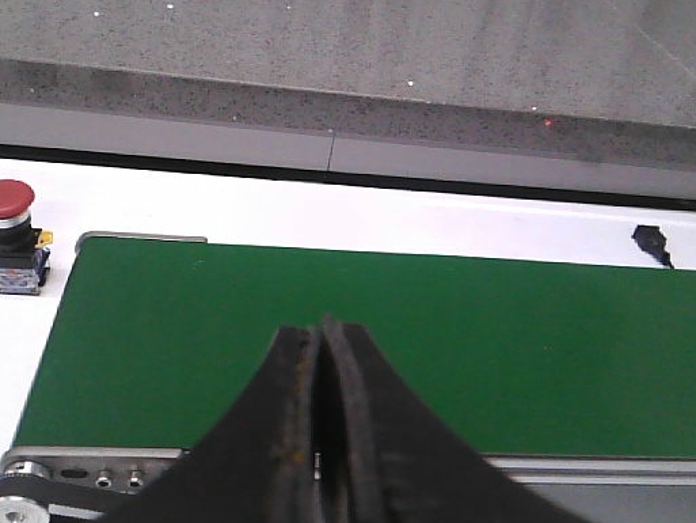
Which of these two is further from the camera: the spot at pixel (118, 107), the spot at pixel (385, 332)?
The spot at pixel (118, 107).

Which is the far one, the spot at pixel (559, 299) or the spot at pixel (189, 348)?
The spot at pixel (559, 299).

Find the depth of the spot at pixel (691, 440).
36.6 cm.

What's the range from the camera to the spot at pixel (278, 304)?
39.6 cm.

